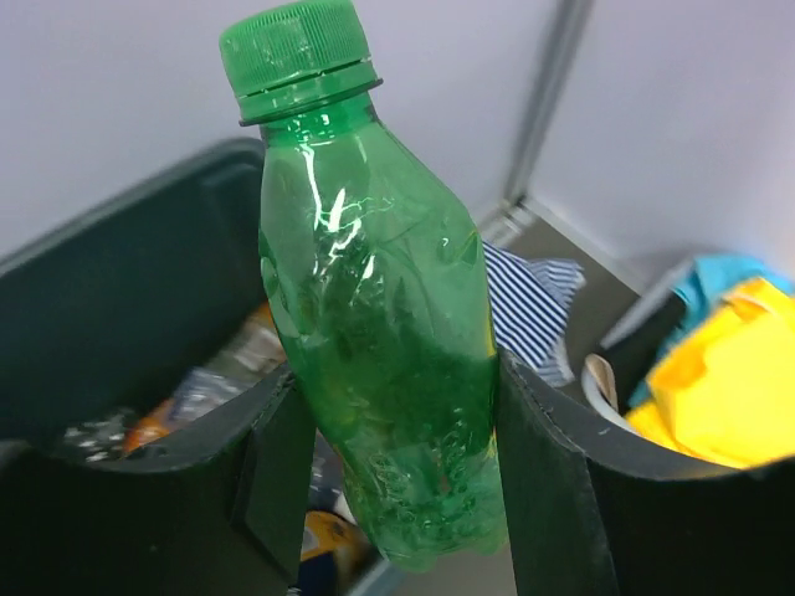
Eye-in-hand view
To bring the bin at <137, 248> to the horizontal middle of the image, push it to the right.
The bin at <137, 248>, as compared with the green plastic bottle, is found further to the left in the image.
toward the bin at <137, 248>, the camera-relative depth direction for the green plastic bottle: farther
